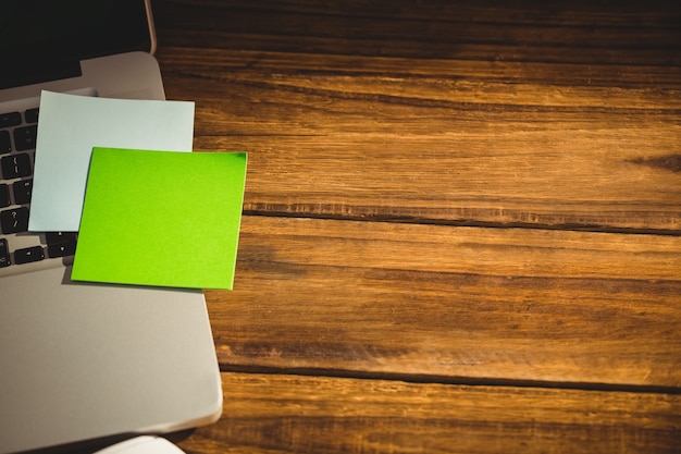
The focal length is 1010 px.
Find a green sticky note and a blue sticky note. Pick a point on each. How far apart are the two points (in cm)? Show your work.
Green sticky note: pixel (161, 219), depth ≈ 47.5 cm
Blue sticky note: pixel (87, 133), depth ≈ 49.0 cm
Difference in the image plane ≈ 5.7 cm
Depth difference = 49.0 − 47.5 = 1.5 cm
Straight-line distance = √(difference in the image plane² + depth difference²) = √(5.7² + 1.5²) = 5.9 cm
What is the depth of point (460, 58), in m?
0.520
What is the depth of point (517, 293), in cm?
48.2
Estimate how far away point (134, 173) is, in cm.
48.3
